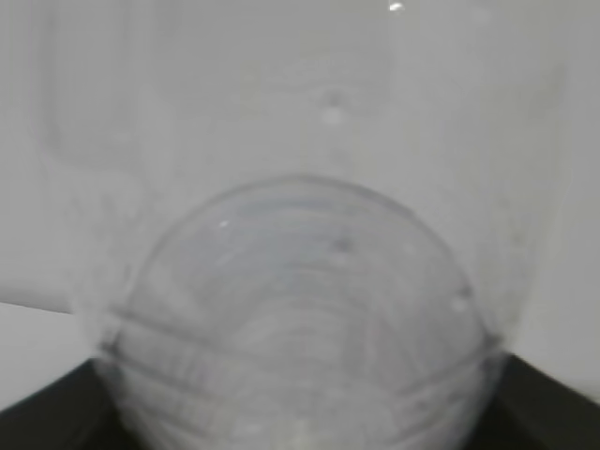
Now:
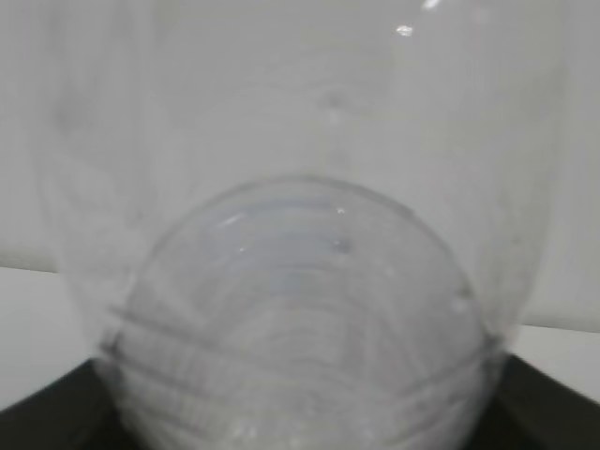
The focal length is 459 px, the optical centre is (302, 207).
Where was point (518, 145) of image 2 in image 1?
[566, 213]
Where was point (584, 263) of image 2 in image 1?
out of view
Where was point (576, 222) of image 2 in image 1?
out of view
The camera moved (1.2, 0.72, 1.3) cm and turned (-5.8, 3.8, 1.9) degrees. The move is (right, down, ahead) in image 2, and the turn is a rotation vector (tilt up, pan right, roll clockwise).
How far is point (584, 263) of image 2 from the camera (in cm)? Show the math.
Same point in image 1: out of view, so can't triangulate
Depth ≈ 35.4 cm
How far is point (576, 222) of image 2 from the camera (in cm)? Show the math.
Same point in image 1: out of view, so can't triangulate
Depth ≈ 33.2 cm
